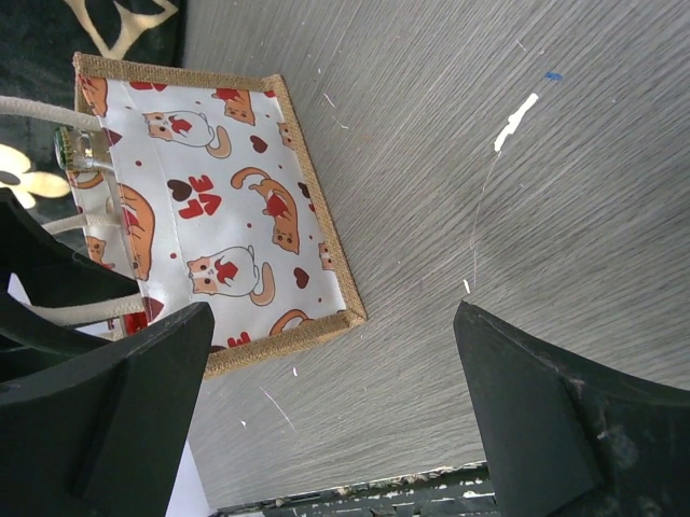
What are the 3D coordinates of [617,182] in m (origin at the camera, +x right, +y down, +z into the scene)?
(0.116, -0.034, 0.175)

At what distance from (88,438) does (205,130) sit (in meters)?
0.25

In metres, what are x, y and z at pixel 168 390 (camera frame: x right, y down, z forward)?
(-0.045, 0.034, 0.112)

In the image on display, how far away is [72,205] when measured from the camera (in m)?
0.56

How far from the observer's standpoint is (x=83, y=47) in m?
0.43

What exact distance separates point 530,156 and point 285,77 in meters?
0.23

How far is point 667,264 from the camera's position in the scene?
16.6 cm

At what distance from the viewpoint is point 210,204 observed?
27.0 cm

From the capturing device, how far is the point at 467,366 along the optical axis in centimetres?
14.0

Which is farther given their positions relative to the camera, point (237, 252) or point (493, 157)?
point (237, 252)

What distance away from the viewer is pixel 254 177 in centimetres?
30.2

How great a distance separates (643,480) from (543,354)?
1.40 inches

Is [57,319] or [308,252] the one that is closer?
[57,319]

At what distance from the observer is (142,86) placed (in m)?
0.29

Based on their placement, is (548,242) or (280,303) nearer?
(548,242)

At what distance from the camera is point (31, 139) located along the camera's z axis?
18.35 inches

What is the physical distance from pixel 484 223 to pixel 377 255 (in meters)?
0.09
